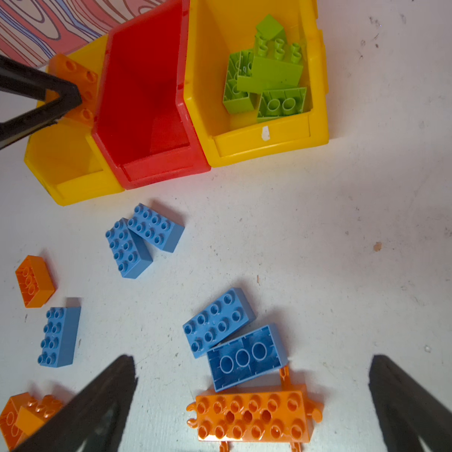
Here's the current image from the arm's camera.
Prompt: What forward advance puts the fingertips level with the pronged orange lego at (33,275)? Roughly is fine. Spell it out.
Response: twenty-two centimetres

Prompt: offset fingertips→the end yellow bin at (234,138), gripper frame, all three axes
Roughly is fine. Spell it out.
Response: two centimetres left; five centimetres up; nineteen centimetres forward

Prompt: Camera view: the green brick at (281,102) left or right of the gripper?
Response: right

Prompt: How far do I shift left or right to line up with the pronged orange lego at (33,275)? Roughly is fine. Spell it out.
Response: thirty centimetres left

